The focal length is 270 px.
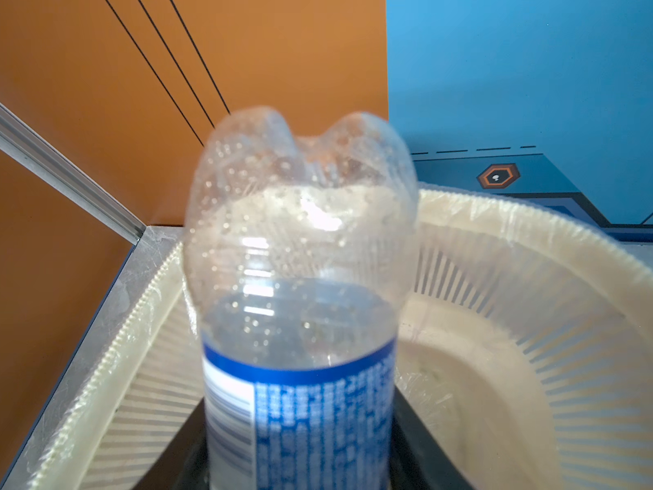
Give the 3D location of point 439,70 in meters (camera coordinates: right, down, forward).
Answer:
(0.110, -0.162, 0.278)

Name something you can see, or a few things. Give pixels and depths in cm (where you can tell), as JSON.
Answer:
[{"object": "open cream bin", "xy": [558, 262], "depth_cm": 13.7}, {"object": "blue label", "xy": [304, 429]}]

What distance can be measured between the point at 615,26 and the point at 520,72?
0.200 ft

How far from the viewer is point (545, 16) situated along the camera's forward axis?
23.5 cm

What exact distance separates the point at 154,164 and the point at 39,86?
0.562ft

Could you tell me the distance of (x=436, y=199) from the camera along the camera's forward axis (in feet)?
0.49

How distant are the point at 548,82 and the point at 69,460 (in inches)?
17.23

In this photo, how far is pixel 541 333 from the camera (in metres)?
0.17

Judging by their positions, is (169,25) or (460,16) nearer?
(460,16)

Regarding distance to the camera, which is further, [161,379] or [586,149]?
[586,149]

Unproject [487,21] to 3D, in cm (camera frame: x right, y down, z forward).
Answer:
(13.6, -17.8, 24.1)

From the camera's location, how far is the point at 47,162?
1.550ft

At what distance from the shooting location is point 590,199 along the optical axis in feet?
1.26

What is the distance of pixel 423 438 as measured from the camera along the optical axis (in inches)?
2.78

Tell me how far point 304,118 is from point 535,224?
0.923ft

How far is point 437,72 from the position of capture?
28.1 cm

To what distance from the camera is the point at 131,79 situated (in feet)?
1.09

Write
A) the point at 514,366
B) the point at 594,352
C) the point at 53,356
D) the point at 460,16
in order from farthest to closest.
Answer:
the point at 53,356 → the point at 460,16 → the point at 514,366 → the point at 594,352
